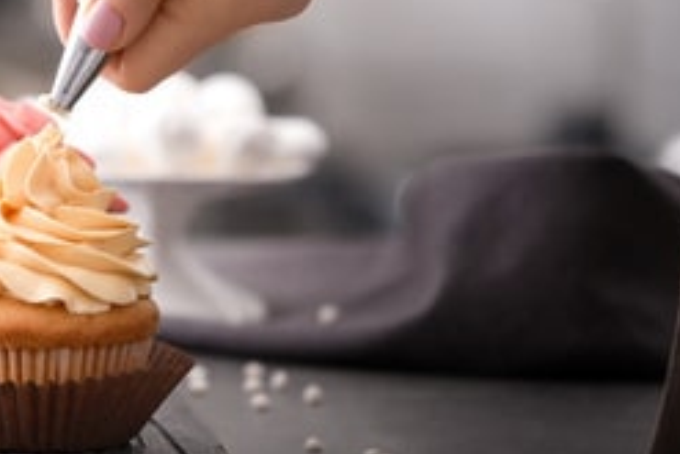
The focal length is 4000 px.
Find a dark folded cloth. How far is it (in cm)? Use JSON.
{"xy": [477, 273], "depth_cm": 137.7}
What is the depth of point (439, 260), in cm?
140.2
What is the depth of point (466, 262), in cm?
138.5
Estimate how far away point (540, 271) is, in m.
1.367
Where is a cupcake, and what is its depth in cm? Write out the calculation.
Pixel: (48, 301)
Opposite edges: (15, 144), (78, 449)
Size in pixels = √((78 − 15)² + (449 − 144)²) = 311 px
Actual size ≈ 8.9 cm
Depth = focal length × actual size / size in pixels = 4000 × 8.9 / 311 = 114.5 cm
